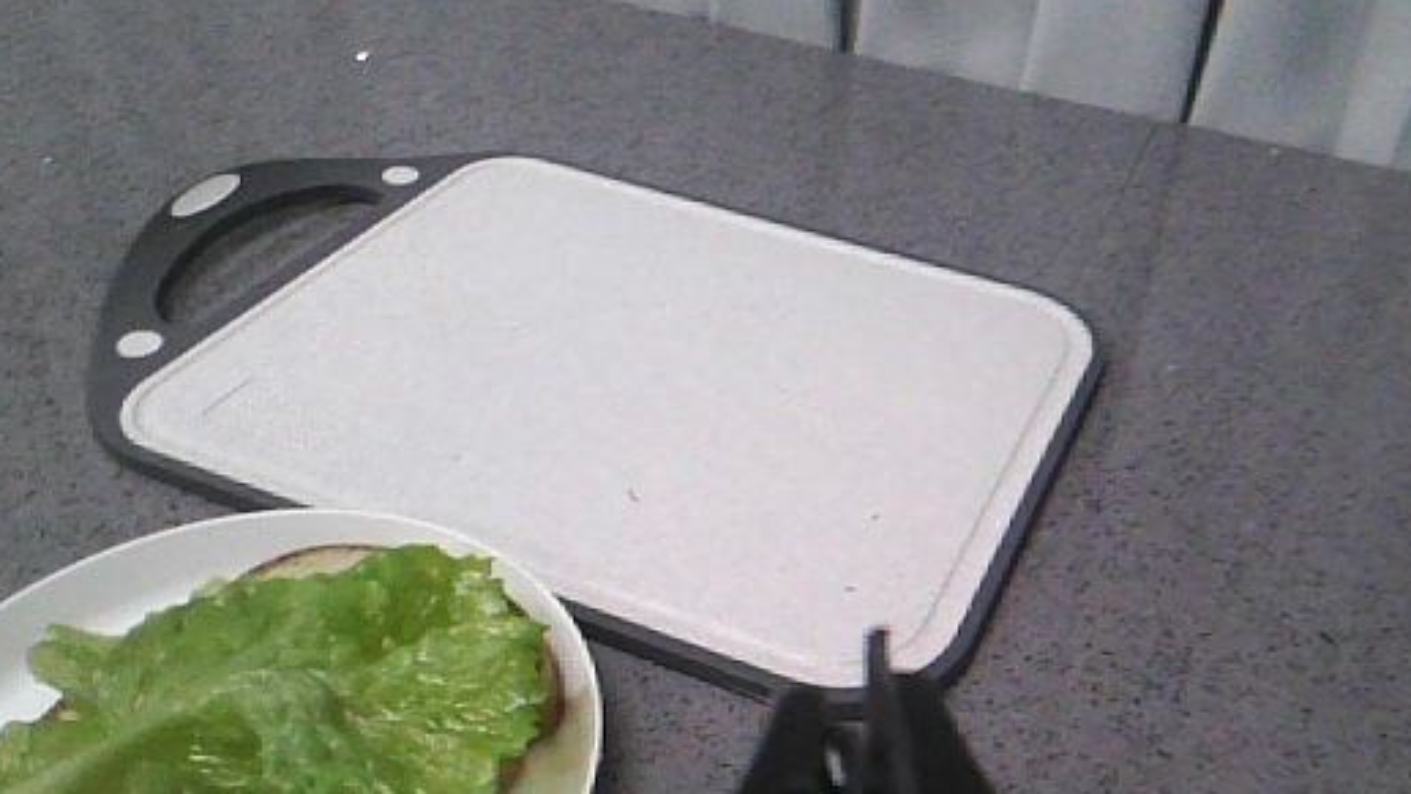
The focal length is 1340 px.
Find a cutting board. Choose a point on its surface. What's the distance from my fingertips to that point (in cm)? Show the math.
Where the fingertips would meet: at (866, 787), depth ≈ 11.7 cm
Cutting board: at (765, 443), depth ≈ 47.6 cm
Forward = object depth - fingertip depth = 47.6 - 11.7 = 35.9 cm
Right of the fingertips ≈ -2.7 cm
Down from the fingertips ≈ -2.3 cm
Straight-line distance = sqrt(forward^2 + right^2 + down^2) = sqrt(35.9^2 + (-2.7)^2 + (-2.3)^2) = 36.1 cm
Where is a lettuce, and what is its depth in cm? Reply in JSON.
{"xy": [236, 748], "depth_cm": 31.8}
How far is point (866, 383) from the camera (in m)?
0.508
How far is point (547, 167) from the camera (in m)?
0.628
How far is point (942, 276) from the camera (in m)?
0.572
